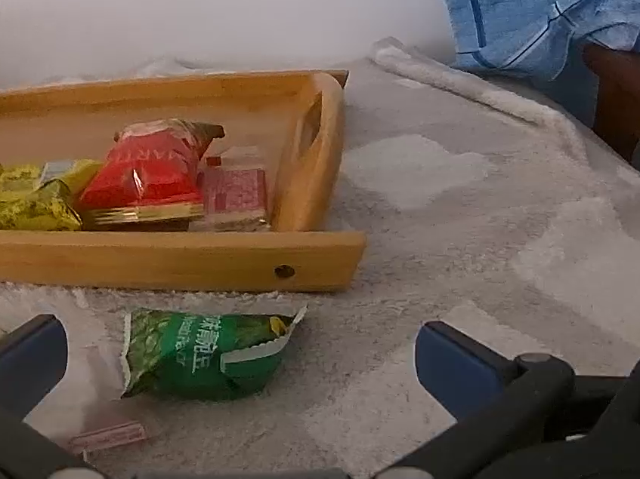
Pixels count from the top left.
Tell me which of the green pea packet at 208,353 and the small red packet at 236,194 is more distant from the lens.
The small red packet.
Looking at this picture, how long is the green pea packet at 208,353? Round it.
6 cm.
